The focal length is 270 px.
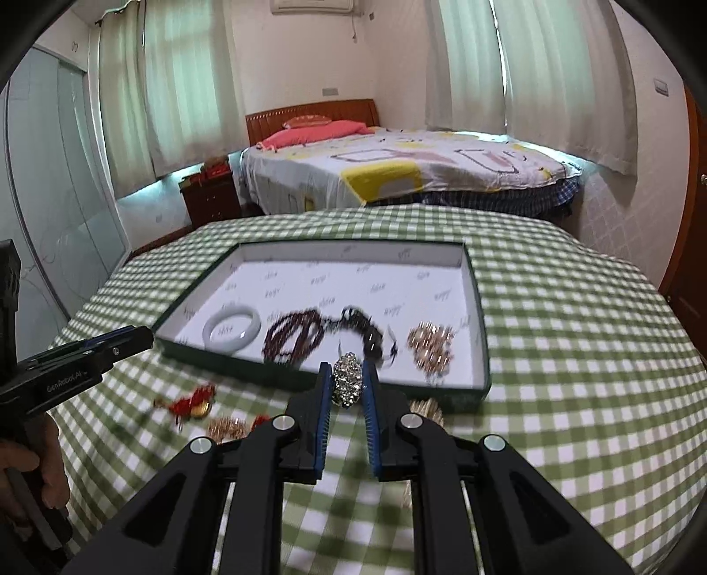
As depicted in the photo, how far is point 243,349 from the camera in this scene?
25.6cm

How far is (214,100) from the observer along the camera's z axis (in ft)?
5.451

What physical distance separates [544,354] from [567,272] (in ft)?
0.609

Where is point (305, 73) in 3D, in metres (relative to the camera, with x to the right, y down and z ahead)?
(-0.386, -2.262, 1.918)

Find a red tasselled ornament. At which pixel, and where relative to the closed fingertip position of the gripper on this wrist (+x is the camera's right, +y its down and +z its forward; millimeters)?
[190, 403], offset (-136, 50, 68)

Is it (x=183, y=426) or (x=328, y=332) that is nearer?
(x=183, y=426)

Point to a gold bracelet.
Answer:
(431, 343)

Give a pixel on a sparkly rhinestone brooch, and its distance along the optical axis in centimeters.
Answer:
(348, 383), 12.3 centimeters

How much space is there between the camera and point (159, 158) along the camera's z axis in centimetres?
165.9

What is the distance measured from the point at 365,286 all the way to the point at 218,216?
2128mm

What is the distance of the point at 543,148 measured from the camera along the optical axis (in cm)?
107.9

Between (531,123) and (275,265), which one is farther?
(531,123)

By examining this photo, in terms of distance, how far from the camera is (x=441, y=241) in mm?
314

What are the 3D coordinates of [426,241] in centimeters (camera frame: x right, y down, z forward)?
(10.0, -7.7, 32.0)

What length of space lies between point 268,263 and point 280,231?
126 millimetres

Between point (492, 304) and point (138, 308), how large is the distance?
1.670ft

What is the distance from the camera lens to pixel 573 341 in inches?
7.93

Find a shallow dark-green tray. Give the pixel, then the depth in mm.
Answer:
(482, 354), 183 mm

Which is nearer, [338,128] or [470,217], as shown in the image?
[470,217]

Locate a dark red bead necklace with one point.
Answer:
(294, 339)

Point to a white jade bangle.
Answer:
(232, 330)

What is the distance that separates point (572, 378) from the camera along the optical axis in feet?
0.561

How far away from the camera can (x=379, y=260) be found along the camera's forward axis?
0.348 meters
